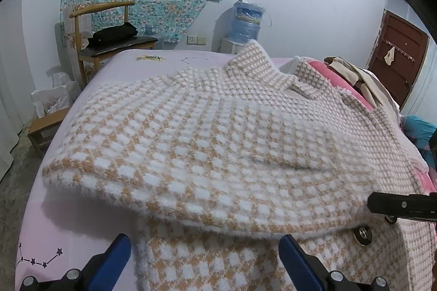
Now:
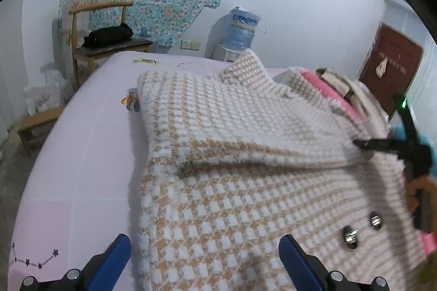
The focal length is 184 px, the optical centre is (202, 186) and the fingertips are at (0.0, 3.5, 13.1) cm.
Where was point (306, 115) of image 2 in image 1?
[314, 104]
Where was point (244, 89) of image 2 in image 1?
[249, 80]
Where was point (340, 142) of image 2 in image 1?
[351, 133]
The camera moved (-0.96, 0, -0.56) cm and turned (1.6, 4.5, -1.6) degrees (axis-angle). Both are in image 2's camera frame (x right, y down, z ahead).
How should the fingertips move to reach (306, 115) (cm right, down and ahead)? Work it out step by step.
Same point in image 1: (314, 104)
Lens distortion: too large to triangulate
Estimated depth ≈ 25.5 cm
Right of the camera ≈ 17.4 cm
Down from the camera ≈ -11.7 cm
From the fingertips = (right, down, depth) - fingertips = (17.4, -11.7, 25.5) - (0.0, 3.5, 13.1) = (17.4, -15.2, 12.4) cm
Between the fingers? no
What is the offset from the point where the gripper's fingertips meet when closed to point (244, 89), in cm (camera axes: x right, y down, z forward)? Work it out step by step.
Same point in image 1: (249, 80)
Lens distortion: too large to triangulate
Estimated depth ≈ 25.5 cm
Right of the camera ≈ 6.7 cm
Down from the camera ≈ -15.1 cm
From the fingertips = (right, down, depth) - fingertips = (6.7, -15.1, 25.5) - (0.0, 3.5, 13.1) = (6.7, -18.6, 12.4) cm
Between the fingers? no
